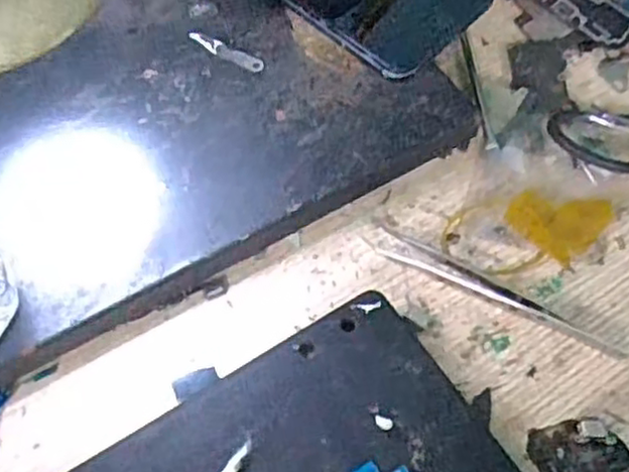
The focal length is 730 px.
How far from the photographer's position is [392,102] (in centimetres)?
34.4

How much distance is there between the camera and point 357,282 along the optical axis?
12.85 inches

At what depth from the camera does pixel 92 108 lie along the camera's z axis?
1.118 ft

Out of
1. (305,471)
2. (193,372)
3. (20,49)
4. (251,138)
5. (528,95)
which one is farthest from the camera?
(528,95)

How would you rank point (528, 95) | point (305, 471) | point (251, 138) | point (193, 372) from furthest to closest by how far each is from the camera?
point (528, 95)
point (251, 138)
point (193, 372)
point (305, 471)

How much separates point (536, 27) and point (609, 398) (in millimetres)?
199

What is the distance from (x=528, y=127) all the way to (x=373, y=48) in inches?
3.34

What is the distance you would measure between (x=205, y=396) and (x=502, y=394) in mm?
121

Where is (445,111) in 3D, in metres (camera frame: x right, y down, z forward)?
(0.060, -0.058, 0.342)

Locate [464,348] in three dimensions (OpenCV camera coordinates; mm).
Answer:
(63, 47, 311)

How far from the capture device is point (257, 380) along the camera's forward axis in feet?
0.937

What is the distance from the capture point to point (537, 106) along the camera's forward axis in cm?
36.6

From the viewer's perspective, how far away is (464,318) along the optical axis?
0.318 m

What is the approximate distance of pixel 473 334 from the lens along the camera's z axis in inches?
12.39

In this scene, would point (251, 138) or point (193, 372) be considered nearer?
point (193, 372)

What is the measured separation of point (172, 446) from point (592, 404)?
6.61 inches

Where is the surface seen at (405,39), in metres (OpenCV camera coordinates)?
(0.045, -0.096, 0.361)

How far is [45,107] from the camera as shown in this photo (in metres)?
0.342

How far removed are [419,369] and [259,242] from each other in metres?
0.085

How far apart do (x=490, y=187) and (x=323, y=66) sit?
0.099 meters

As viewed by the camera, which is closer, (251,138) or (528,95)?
(251,138)

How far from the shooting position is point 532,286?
12.82 inches

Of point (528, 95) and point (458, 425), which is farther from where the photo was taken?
point (528, 95)
